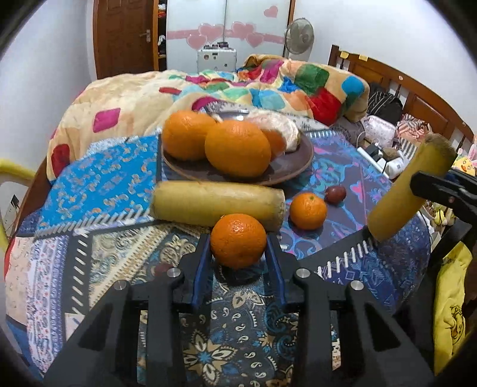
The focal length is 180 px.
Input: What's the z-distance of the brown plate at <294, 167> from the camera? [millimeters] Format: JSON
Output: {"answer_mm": 198}
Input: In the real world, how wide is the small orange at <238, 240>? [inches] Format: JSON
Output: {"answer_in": 1.4}
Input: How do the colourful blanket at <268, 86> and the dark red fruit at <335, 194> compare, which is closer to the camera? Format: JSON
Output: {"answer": "dark red fruit"}
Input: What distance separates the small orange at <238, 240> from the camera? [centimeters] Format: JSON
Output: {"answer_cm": 10.6}
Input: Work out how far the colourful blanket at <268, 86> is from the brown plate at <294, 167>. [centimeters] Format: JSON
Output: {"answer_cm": 58.2}
